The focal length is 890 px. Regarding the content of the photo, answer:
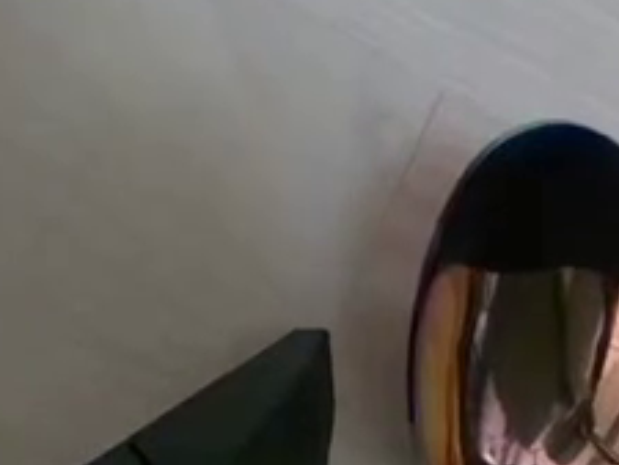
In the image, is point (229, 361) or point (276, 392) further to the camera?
point (229, 361)

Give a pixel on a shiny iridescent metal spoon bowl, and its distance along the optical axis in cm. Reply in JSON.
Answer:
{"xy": [557, 350], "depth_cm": 10.1}

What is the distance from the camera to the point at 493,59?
113 millimetres

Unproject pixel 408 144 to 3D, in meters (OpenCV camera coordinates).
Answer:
(0.013, -0.011, 0.111)

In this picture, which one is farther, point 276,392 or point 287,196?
point 287,196

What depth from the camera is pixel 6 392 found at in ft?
0.341

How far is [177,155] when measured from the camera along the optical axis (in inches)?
4.17

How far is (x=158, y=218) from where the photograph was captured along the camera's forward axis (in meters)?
0.106

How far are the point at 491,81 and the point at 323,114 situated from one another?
0.023 m

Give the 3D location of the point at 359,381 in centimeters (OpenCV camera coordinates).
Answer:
(0.7, 1.8, 11.2)

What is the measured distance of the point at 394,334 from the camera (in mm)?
112

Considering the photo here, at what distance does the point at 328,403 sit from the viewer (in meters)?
0.105

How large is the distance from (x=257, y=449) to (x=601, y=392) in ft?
0.147

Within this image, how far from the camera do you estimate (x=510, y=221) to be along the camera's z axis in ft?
0.333

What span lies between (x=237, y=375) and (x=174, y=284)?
0.062 ft

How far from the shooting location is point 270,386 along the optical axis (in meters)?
0.089
